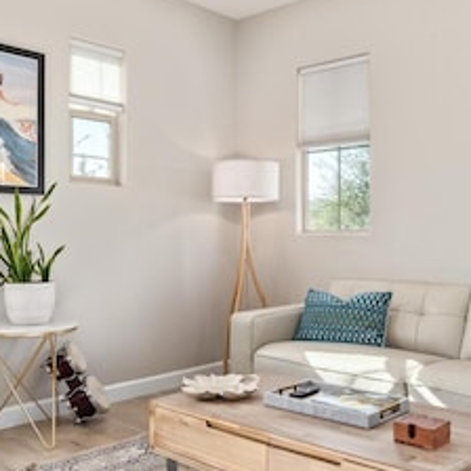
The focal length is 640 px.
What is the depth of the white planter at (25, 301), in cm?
336.1
